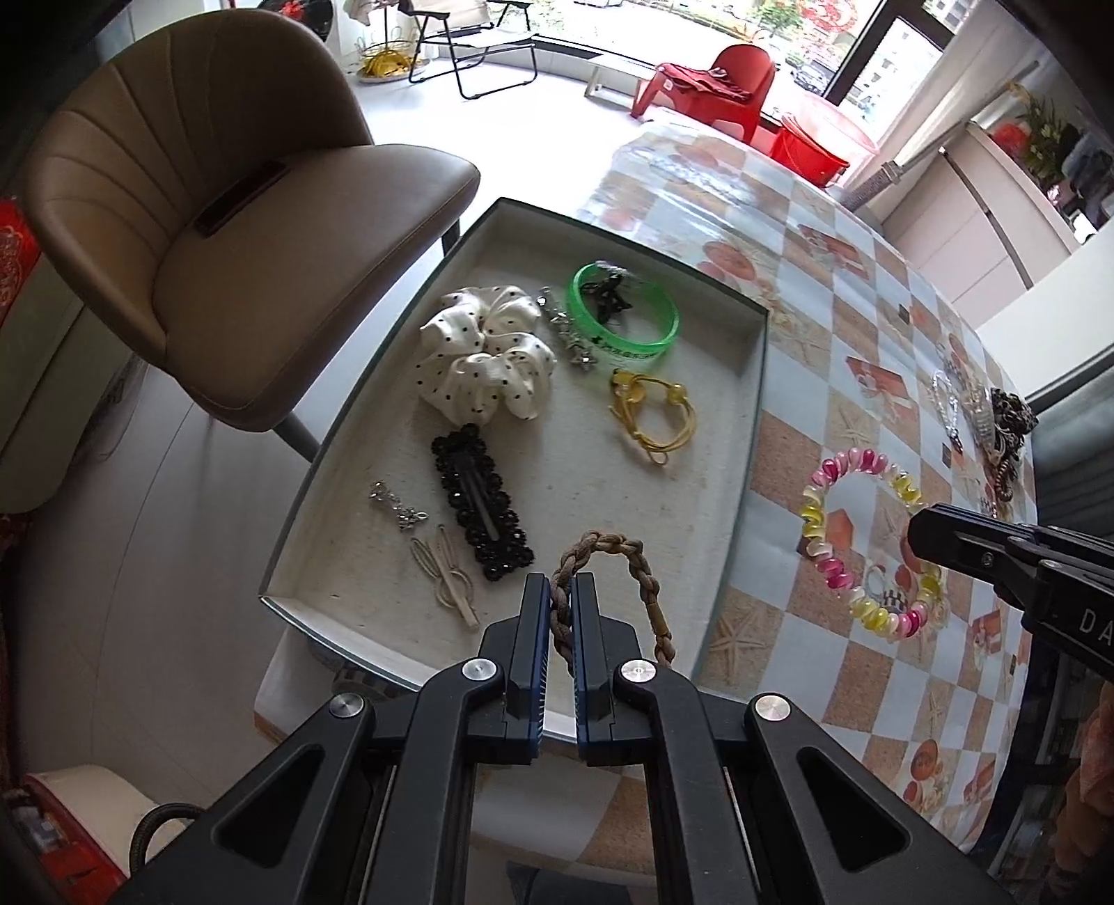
Compute the real length of the black beaded hair clip at [477, 494]. (in m) Leave out the unit.

0.078

Set the gripper width for the black beaded hair clip at [477, 494]: how wide is it in m? Leave out the unit.

0.027

Could you tell me how far apart the black beaded hair clip at [477, 494] and the shallow grey tray at [346, 579] really are in m? Leave out the unit.

0.085

